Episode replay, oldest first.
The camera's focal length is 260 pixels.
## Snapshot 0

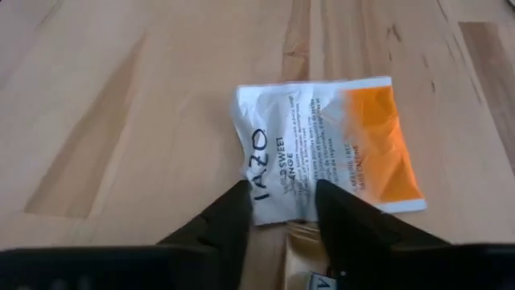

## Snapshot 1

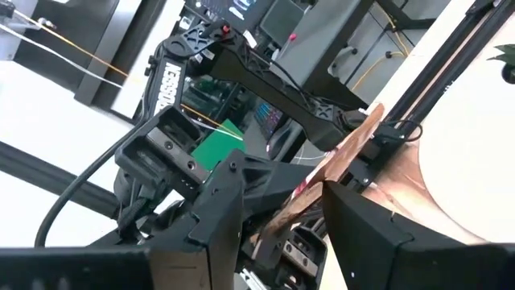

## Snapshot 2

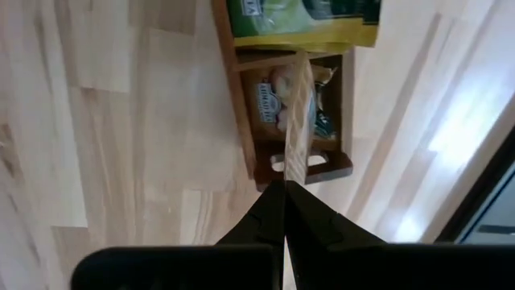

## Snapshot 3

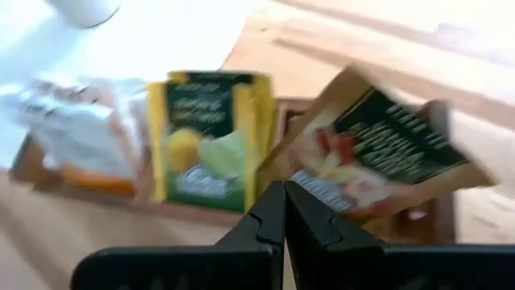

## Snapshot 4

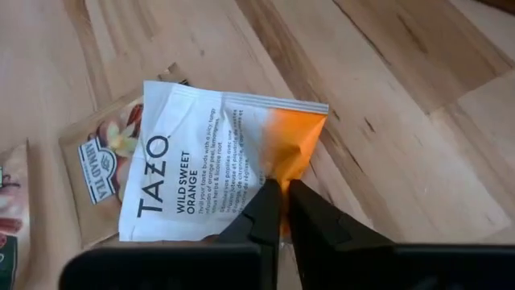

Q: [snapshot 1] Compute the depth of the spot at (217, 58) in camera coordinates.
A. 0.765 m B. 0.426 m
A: B.
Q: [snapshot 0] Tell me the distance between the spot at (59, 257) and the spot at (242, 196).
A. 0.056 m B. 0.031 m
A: A.
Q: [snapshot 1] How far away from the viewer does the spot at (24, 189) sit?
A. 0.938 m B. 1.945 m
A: A.
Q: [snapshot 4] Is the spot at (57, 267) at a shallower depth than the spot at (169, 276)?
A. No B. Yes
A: A.
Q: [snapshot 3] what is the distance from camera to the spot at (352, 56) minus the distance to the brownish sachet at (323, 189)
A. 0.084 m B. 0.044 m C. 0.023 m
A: A.
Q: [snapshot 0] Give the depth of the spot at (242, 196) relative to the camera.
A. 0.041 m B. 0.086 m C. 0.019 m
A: B.
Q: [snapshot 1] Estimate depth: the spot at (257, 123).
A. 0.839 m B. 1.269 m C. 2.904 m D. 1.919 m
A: B.
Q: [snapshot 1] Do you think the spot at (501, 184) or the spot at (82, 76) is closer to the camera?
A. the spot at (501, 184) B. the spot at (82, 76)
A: A.
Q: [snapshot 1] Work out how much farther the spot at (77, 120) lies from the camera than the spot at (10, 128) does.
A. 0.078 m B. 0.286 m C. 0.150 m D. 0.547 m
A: D.
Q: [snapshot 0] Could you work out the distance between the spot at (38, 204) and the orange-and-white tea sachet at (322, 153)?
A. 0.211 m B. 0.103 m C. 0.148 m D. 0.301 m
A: B.
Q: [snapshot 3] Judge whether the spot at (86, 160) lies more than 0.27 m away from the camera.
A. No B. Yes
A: A.
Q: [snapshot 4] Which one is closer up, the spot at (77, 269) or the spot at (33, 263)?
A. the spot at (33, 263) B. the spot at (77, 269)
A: B.
